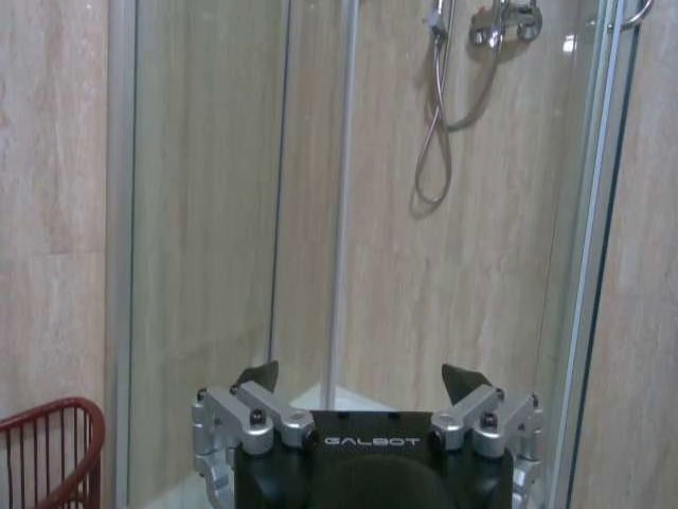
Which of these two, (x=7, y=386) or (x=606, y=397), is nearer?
(x=7, y=386)

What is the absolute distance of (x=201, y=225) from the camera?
84.1cm

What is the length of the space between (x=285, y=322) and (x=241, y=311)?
0.249m

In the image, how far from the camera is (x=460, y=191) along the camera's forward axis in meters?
1.195

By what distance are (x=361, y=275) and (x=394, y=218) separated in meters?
0.210

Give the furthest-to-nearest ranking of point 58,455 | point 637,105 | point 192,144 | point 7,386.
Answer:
point 637,105, point 192,144, point 58,455, point 7,386

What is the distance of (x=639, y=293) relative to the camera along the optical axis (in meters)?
0.992

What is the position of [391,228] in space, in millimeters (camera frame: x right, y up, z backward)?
(169, 81, -1304)

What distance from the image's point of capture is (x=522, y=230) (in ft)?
3.653

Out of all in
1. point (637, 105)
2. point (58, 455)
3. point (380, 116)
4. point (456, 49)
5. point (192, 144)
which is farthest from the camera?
point (380, 116)

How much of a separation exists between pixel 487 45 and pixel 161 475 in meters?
1.332

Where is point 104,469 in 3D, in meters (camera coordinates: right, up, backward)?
(-0.493, -0.323, -0.695)

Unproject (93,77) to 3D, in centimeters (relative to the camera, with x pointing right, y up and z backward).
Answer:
(-45.4, 24.0, -61.5)

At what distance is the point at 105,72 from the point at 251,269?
506 millimetres

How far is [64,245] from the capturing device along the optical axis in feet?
1.978

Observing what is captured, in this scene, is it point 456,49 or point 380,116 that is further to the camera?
point 380,116

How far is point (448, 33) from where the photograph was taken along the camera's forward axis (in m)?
1.204

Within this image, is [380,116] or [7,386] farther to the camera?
[380,116]

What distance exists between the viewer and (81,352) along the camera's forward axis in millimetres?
645

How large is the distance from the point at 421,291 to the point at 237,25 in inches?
33.75

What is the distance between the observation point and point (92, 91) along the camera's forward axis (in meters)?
0.616

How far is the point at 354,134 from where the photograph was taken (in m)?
1.365

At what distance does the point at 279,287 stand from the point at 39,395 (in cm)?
65.4
